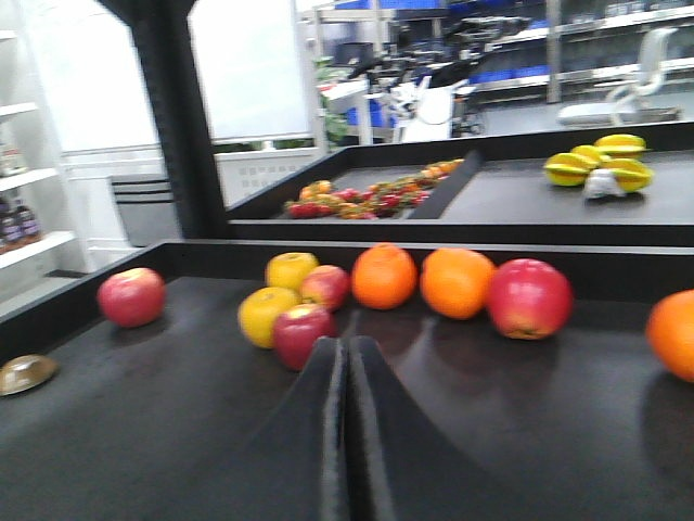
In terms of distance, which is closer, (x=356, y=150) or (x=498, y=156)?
(x=498, y=156)

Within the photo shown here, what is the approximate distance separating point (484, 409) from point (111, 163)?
1.98 metres

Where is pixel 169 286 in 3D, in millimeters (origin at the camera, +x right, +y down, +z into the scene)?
(-324, 78, 1001)

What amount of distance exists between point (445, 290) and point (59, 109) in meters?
1.96

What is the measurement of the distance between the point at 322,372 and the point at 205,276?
0.95 m

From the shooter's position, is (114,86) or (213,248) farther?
(114,86)

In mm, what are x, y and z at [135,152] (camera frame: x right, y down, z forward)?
(-793, -347, 2050)

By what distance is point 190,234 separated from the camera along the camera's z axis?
105.0 centimetres

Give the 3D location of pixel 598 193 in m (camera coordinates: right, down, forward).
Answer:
(0.507, -0.100, 1.080)

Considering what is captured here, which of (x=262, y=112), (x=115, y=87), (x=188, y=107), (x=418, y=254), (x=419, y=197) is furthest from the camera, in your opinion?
(x=115, y=87)

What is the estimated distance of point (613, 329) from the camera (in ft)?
2.13

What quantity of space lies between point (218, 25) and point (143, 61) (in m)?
0.76

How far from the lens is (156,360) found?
73.9 cm

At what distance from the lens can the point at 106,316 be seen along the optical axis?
2.736 ft

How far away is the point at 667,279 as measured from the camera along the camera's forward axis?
673 millimetres

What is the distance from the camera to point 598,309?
2.287 feet

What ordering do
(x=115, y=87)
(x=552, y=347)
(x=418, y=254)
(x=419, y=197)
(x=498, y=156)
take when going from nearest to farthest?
1. (x=552, y=347)
2. (x=418, y=254)
3. (x=419, y=197)
4. (x=498, y=156)
5. (x=115, y=87)

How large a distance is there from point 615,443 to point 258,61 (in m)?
1.43

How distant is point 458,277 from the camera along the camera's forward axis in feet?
2.26

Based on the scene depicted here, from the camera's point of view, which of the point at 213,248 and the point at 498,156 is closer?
the point at 213,248

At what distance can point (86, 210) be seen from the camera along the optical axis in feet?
7.62

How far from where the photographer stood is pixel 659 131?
133.2 cm

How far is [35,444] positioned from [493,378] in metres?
0.51
